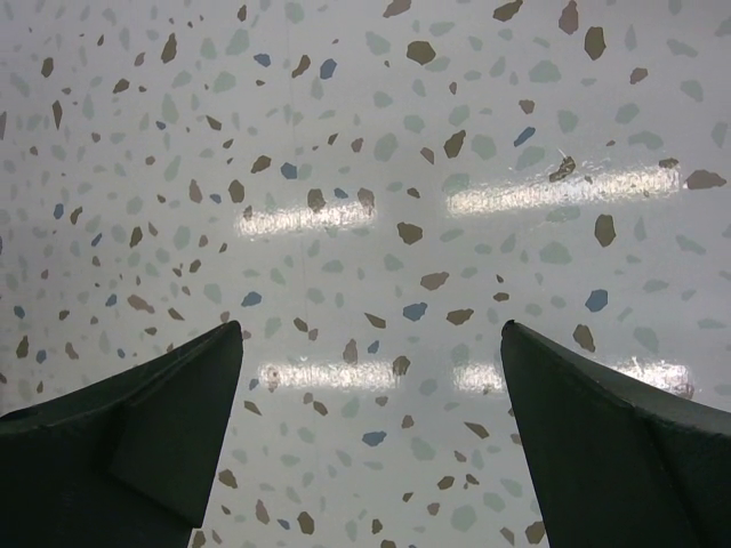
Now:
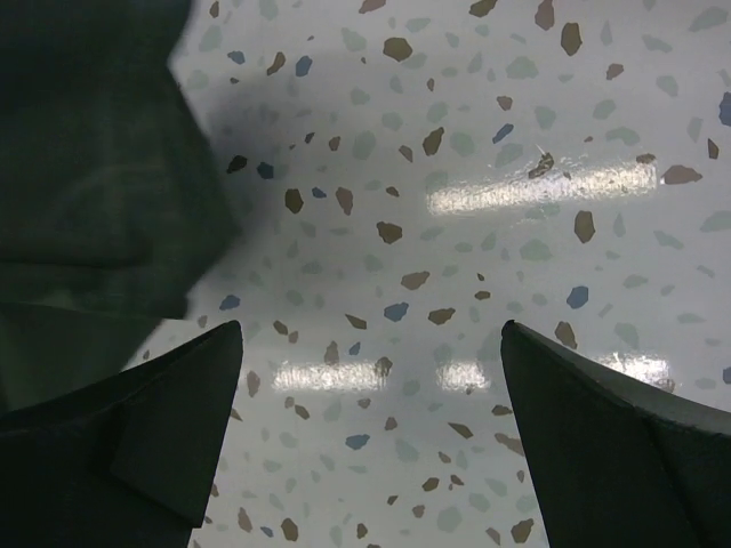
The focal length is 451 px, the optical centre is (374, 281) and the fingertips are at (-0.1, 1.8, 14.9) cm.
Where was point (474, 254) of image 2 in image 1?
[493, 255]
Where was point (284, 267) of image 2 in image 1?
[306, 266]
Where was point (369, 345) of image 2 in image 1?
[387, 344]
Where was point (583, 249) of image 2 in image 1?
[603, 252]
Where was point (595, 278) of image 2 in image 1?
[615, 281]
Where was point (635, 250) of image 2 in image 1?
[656, 254]
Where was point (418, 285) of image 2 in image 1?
[437, 286]
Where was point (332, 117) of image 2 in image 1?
[355, 119]
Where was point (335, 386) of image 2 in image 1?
[353, 383]
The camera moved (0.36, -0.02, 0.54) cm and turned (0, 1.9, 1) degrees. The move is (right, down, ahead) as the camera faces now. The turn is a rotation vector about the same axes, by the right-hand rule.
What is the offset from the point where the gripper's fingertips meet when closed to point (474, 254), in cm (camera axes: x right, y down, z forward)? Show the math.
In image 1: (493, 255)
Lens distortion: small
Corrected for the turn = (493, 255) rotated by (0, -1.9, -1) degrees = (477, 253)
Disparity in x = 477 − 474 = 3 px, too small to triangulate
Estimated depth ≈ 30.5 cm
Right of the camera = (x − centre x) × depth ÷ focal length = (474 − 374) × 30.5 ÷ 451 = 6.8 cm
Down from the camera = (y − centre y) × depth ÷ focal length = (254 − 281) × 30.5 ÷ 451 = -1.8 cm
Offset = (right, down, depth) − fingertips = (6.8, -1.8, 30.5) − (-0.1, 1.8, 14.9) = (6.9, -3.6, 15.6) cm
If I closed now, would that point be between the fingertips? no
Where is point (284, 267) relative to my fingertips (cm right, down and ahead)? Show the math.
In image 1: (306, 266)
Lens distortion: small
Corrected for the turn = (306, 266) rotated by (0, -1.9, -1) degrees = (290, 267)
Disparity in x = 290 − 284 = 6 px, too small to triangulate
Estimated depth ≈ 34.2 cm
Right of the camera = (x − centre x) × depth ÷ focal length = (284 − 374) × 34.2 ÷ 451 = -6.8 cm
Down from the camera = (y − centre y) × depth ÷ focal length = (267 − 281) × 34.2 ÷ 451 = -1.1 cm
Offset = (right, down, depth) − fingertips = (-6.8, -1.1, 34.2) − (-0.1, 1.8, 14.9) = (-6.7, -2.9, 19.3) cm
If I closed now, would that point be between the fingertips? no
